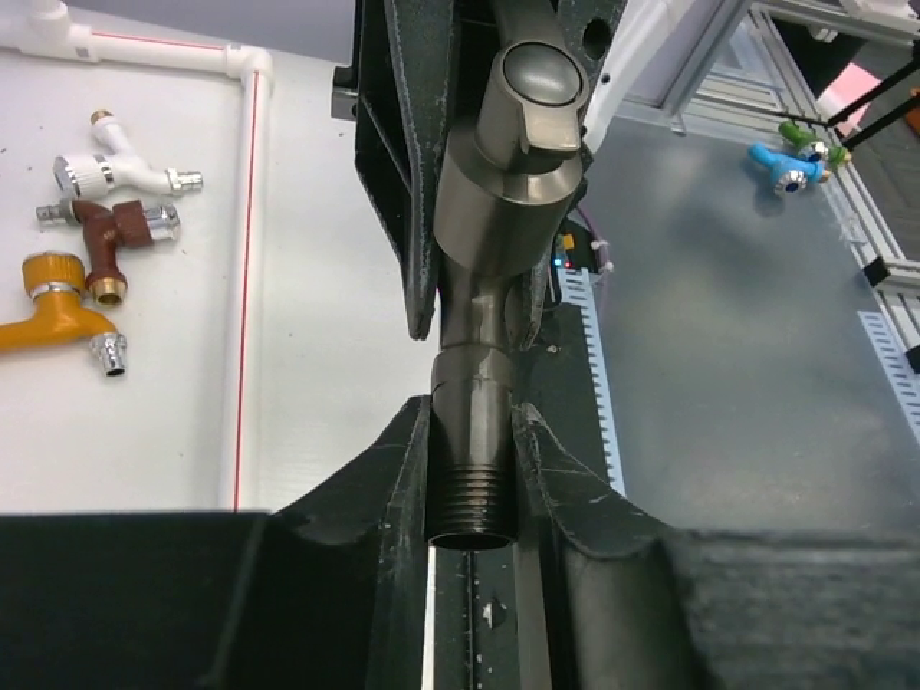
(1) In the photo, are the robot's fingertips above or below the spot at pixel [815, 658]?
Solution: above
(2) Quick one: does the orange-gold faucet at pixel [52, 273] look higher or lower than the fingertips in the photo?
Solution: higher
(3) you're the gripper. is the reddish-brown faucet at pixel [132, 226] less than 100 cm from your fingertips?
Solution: yes
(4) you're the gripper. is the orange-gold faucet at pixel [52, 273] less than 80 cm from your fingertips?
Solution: yes
